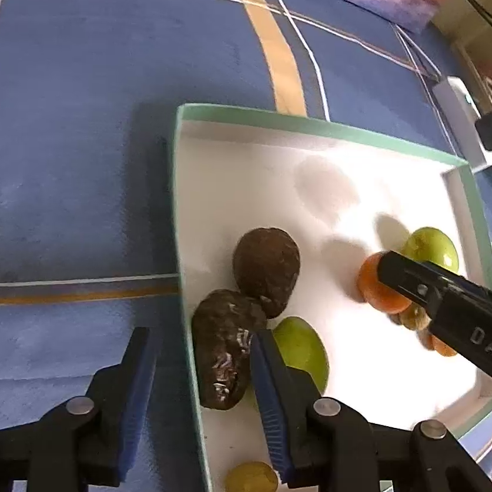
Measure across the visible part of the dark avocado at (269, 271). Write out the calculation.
Physical span ~ 3.4 cm
Opposite edges: (232, 256), (296, 283)
Span in the image = sqrt((296 - 232)**2 + (283 - 256)**2) = 69 px
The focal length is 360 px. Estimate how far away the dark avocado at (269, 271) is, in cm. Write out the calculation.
Distance = focal length * physical span / span in the image = 360 * 3.4 / 69 = 17.7 cm
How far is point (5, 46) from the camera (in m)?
0.175
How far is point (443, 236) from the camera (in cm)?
21.1
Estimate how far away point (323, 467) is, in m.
0.061
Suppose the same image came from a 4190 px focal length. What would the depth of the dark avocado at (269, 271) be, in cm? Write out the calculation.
Distance = focal length * physical span / span in the image = 4190 * 3.4 / 69 = 206.5 cm
